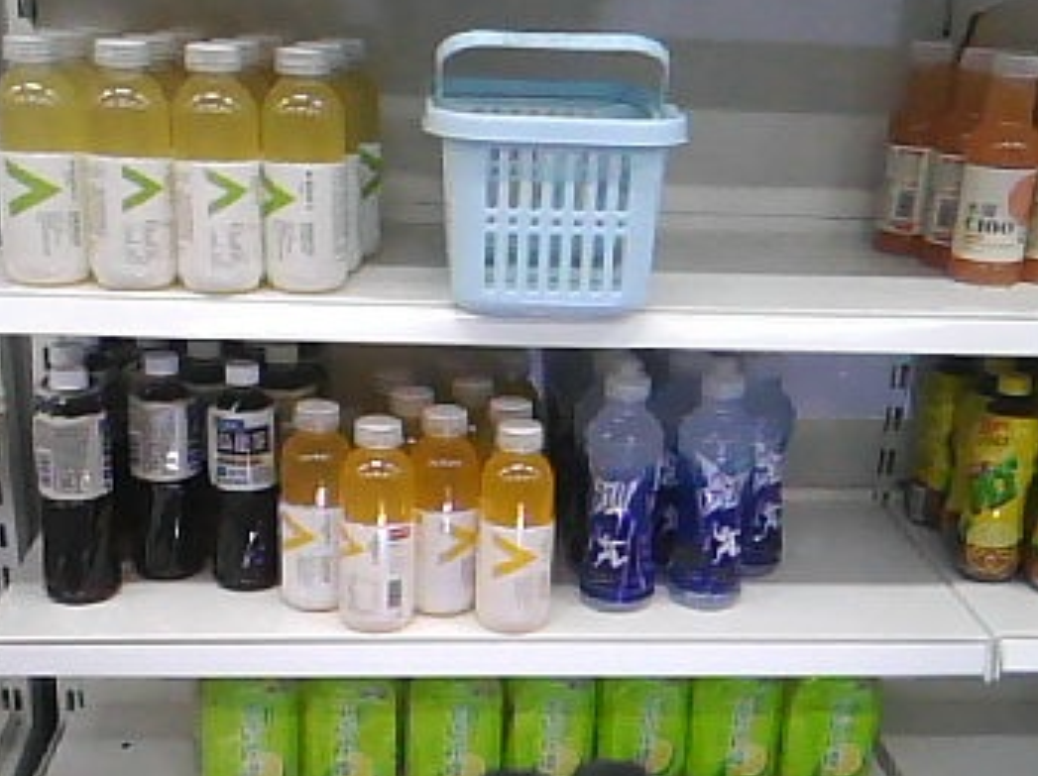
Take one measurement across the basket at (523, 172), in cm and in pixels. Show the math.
Real span ≈ 16.3 cm
Edge pixels: (444, 172), (661, 172)
Span in the image = 661 - 444 = 217 px
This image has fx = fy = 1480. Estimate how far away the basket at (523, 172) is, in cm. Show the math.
Depth = focal length * real span / span in the image = 1480 * 16.3 / 217 = 111.2 cm
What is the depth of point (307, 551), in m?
1.308
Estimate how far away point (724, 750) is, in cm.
153.9
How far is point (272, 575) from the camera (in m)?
1.363
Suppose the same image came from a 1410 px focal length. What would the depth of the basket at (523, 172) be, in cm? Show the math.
Depth = focal length * real span / span in the image = 1410 * 16.3 / 217 = 105.9 cm
